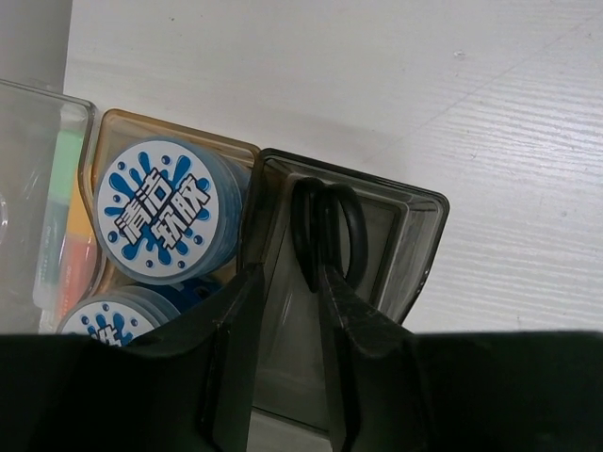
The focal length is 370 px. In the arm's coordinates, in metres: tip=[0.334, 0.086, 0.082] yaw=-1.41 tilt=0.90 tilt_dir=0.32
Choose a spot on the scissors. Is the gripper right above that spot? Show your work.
Scissors: at (317, 218)
Where the gripper would land: (313, 260)
Gap right in the picture: about 0.005 m
Gap up in the picture: about 0.022 m
Picture right, in the arm's axes = (cos(yaw), sin(yaw)) = (cos(-1.41), sin(-1.41)) = (0.160, -0.987)
Picture up, in the arm's axes = (-sin(yaw), cos(yaw)) = (0.987, 0.160)
Move = gap right * picture right + gap up * picture up = 0.005 * (0.160, -0.987) + 0.022 * (0.987, 0.160) = (0.023, -0.001) m
New position = tip + move = (0.334, 0.086) + (0.023, -0.001) = (0.357, 0.085) m
Length of the move = sqrt(0.023^2 + (-0.001)^2) = 0.023 m
Lined up (within 0.02 m)? 0.023 >= 0.02, so no
